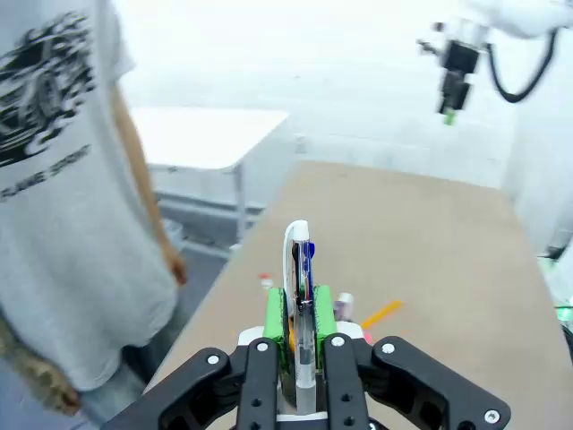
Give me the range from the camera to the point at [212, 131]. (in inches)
About 44.5 inches.

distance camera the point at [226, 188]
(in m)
The camera is 2.262 meters from the point at [226, 188].

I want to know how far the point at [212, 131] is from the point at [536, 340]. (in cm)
I'd say 112.3 centimeters.

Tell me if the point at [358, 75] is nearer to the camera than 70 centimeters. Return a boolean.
False

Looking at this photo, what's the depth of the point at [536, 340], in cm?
36.6 centimeters or so.

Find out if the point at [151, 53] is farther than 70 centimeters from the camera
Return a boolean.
True

